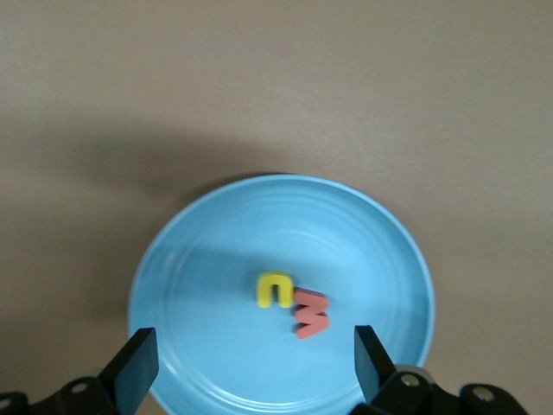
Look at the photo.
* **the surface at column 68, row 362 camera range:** 24 cm
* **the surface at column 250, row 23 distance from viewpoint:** 20 cm
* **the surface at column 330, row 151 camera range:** 22 cm
